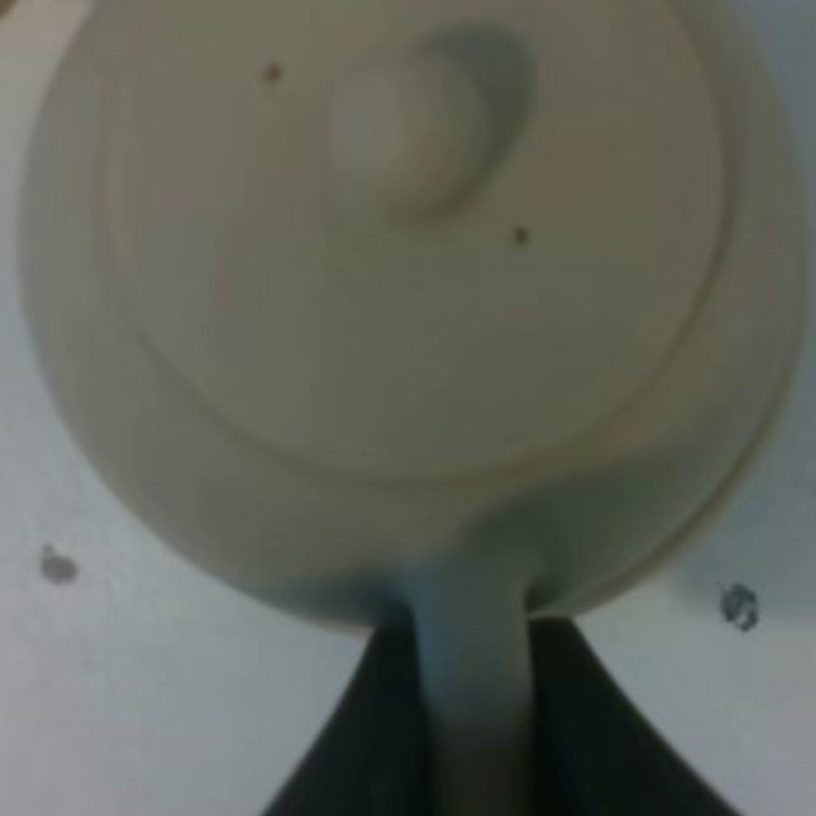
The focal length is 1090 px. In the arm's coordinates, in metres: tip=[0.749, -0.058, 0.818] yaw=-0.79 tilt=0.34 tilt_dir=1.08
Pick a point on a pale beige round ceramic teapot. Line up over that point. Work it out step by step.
Pale beige round ceramic teapot: at (414, 260)
Going straight down, the gripper lands at: (450, 667)
Gap right in the image ≈ -0.007 m
Gap up in the image ≈ 0.047 m
Image right, in the arm's axes = (cos(yaw), sin(yaw)) = (cos(-0.79), sin(-0.79)) = (0.704, -0.710)
Image up, in the arm's axes = (-sin(yaw), cos(yaw)) = (0.710, 0.704)
Move = gap right * image right + gap up * image up = -0.007 * (0.704, -0.710) + 0.047 * (0.710, 0.704) = (0.028, 0.038) m
New position = tip + move = (0.749, -0.058) + (0.028, 0.038) = (0.777, -0.020) m
Distance to move = sqrt(0.028^2 + 0.038^2) = 0.047 m
Lined up before moving (within 0.02 m)? 0.047 >= 0.02, so no
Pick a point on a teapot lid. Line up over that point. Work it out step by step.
Teapot lid: at (374, 242)
Going straight down, the gripper lands at: (450, 667)
Gap right in the image ≈ -0.012 m
Gap up in the image ≈ 0.049 m
Image right, in the arm's axes = (cos(yaw), sin(yaw)) = (cos(-0.79), sin(-0.79)) = (0.704, -0.710)
Image up, in the arm's axes = (-sin(yaw), cos(yaw)) = (0.710, 0.704)
Move = gap right * image right + gap up * image up = -0.012 * (0.704, -0.710) + 0.049 * (0.710, 0.704) = (0.026, 0.043) m
New position = tip + move = (0.749, -0.058) + (0.026, 0.043) = (0.775, -0.015) m
Distance to move = sqrt(0.026^2 + 0.043^2) = 0.050 m
Lined up before moving (within 0.02 m)? 0.050 >= 0.02, so no
